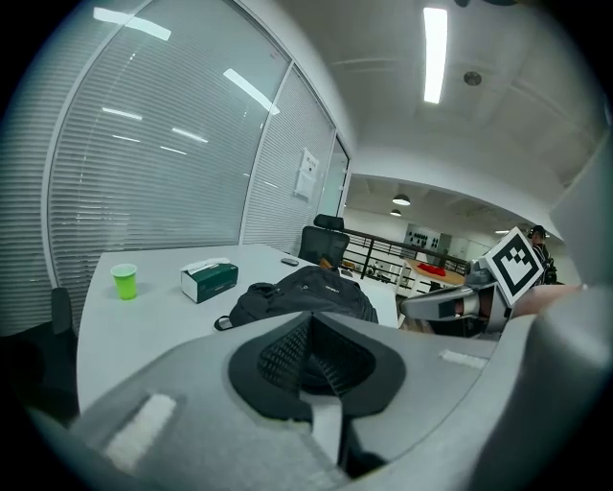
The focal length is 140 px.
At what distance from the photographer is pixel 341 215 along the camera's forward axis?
278.3cm

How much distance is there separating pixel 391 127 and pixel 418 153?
78.7cm

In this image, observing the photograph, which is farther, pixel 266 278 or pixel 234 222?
pixel 234 222

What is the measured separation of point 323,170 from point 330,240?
0.922m

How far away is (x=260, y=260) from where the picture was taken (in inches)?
29.65

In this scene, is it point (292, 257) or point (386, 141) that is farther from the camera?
point (386, 141)

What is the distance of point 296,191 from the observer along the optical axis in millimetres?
1362

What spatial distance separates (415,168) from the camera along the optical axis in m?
2.041

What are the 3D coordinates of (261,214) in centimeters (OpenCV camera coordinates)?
(-36.9, -22.3, 107.9)

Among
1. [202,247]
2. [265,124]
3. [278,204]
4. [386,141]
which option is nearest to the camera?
[202,247]

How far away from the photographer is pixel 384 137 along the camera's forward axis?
226.9 cm

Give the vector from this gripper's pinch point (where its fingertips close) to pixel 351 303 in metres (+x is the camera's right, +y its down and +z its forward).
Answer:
(0.126, 0.137, 0.315)

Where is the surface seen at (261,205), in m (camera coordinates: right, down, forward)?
(-0.358, -0.287, 1.062)

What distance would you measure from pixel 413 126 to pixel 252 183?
125.27 inches

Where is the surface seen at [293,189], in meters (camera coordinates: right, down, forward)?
(-0.144, -0.515, 1.334)

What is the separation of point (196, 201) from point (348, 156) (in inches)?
102.32

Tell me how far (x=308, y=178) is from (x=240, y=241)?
3.208ft

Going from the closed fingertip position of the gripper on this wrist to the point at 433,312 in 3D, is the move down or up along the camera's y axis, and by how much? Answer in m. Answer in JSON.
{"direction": "down", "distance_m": 0.028}

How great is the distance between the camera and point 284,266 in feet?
2.487

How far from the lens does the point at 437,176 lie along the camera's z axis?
185.6 centimetres

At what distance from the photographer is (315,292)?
461 mm

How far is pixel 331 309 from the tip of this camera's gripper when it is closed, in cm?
30.6

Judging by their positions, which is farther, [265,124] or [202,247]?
[265,124]

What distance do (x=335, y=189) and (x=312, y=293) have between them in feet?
7.369

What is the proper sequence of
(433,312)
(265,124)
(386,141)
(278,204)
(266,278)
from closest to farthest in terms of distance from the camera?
(433,312), (266,278), (265,124), (278,204), (386,141)

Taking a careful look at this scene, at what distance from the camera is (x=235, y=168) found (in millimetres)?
777

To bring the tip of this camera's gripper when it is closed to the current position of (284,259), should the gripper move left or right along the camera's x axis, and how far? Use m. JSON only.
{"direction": "left", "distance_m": 0.144}
